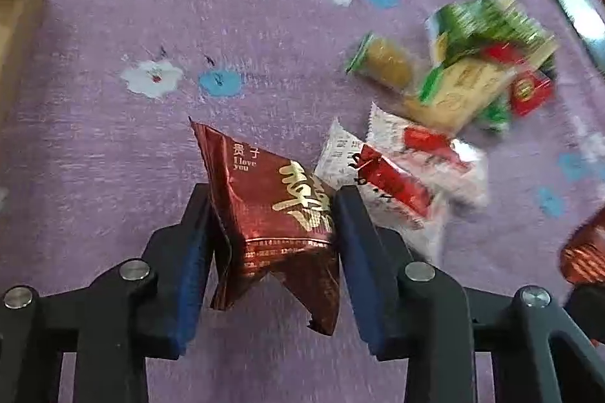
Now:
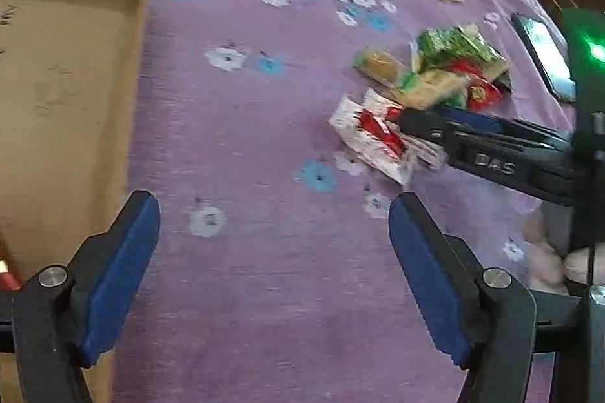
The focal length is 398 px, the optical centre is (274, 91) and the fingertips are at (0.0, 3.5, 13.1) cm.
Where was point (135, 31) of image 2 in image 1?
[4, 50]
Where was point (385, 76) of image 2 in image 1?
[396, 81]
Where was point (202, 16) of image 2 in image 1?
[125, 14]
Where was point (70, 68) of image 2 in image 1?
out of view
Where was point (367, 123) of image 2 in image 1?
[372, 170]
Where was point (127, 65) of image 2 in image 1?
out of view
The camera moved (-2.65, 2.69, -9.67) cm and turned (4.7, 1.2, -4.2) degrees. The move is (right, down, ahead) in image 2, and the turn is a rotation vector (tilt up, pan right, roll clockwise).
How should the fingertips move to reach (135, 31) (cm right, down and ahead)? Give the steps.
Same point in image 1: (4, 50)
Lens distortion: too large to triangulate
Depth by eye ≈ 22.4 cm
Right of the camera ≈ -8.2 cm
Down from the camera ≈ -3.6 cm
Offset = (right, down, depth) - fingertips = (-8.2, -3.6, 22.4) - (0.0, 3.5, 13.1) = (-8.2, -7.1, 9.3) cm
Between the fingers? no
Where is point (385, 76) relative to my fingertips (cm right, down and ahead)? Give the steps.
Same point in image 1: (396, 81)
Lens distortion: small
Corrected for the turn = (396, 81) rotated by (-4.7, -1.2, 4.2) degrees = (386, 122)
Disparity in y = 122 - 76 = 46 px
Pixels from centre = 122 - 91 = 31 px
Depth = (focal length × move down - pixels from centre × move ahead) / disparity = (398 × 2.69 - 31 × (-9.67)) / 46 = (1070.62 - (-299.77)) / 46 = 1370.39 / 46 = 29.8 cm
Right of the camera ≈ 8.6 cm
Down from the camera ≈ -1.1 cm
Offset = (right, down, depth) - fingertips = (8.6, -1.1, 29.8) - (0.0, 3.5, 13.1) = (8.6, -4.6, 16.7) cm
Between the fingers? no
